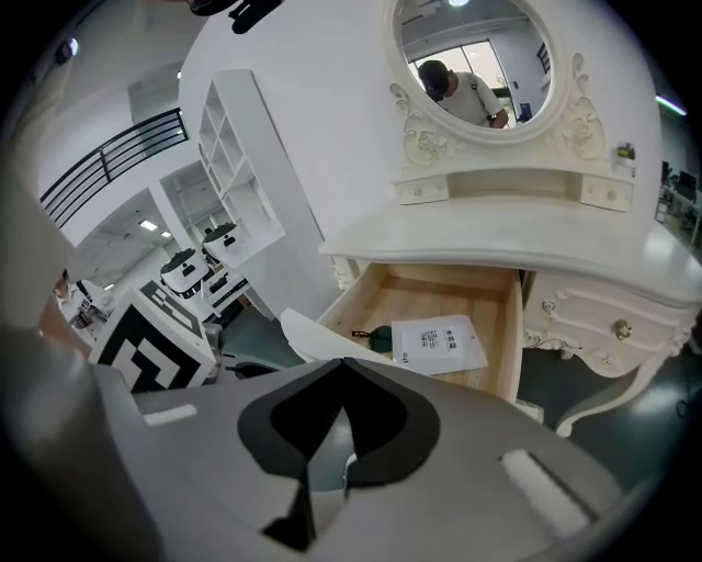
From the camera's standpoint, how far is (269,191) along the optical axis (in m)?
0.820

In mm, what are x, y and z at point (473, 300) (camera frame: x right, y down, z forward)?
(257, 42, 294)

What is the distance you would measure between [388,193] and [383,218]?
0.834 ft

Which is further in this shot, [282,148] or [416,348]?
[282,148]

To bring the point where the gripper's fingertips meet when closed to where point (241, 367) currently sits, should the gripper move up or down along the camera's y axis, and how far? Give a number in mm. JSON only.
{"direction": "down", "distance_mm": 31}

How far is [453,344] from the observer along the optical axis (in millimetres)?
238

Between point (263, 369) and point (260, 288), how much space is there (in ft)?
2.734

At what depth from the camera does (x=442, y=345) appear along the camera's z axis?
0.243 meters

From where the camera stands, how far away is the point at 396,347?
27.1 centimetres

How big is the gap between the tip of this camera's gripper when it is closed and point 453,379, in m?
0.214

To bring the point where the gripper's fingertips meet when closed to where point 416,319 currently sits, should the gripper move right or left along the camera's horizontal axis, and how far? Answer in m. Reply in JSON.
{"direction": "right", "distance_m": 0.143}

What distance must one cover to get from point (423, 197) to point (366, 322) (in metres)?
0.405

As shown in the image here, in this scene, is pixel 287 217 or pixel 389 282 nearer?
pixel 389 282

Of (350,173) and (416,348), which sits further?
(350,173)

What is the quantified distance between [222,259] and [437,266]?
5.503ft

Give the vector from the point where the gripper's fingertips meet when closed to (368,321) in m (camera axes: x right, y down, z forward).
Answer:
(0.049, 0.039, 0.255)

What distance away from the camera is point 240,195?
1228 millimetres

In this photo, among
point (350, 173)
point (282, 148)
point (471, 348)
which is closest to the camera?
point (471, 348)

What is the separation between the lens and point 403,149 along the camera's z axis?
0.491 meters

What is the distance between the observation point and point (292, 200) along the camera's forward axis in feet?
3.041

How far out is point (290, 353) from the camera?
3.832 feet

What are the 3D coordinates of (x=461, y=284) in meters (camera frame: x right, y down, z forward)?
(0.253, 0.011, 0.331)

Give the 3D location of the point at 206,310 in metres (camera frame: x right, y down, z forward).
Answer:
(-1.727, 0.369, 1.630)

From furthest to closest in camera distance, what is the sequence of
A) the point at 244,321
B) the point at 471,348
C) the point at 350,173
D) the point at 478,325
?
the point at 244,321 > the point at 350,173 > the point at 478,325 > the point at 471,348

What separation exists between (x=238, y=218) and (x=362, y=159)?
134.1 centimetres

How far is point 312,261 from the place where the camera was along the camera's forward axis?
3.596 ft

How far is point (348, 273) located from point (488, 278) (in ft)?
1.156
